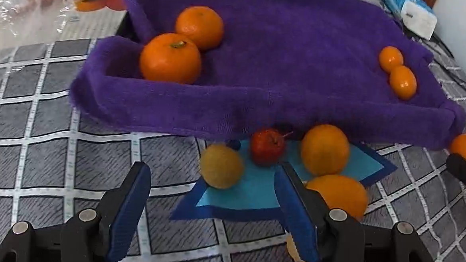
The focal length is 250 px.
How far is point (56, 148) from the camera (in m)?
0.133
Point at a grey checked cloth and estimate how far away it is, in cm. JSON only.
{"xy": [4, 155], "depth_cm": 12.4}
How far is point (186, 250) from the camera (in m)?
0.111
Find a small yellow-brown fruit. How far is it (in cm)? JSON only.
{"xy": [222, 166], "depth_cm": 12.7}
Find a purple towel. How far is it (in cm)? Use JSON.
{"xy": [297, 54], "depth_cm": 22.2}
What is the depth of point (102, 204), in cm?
7.7
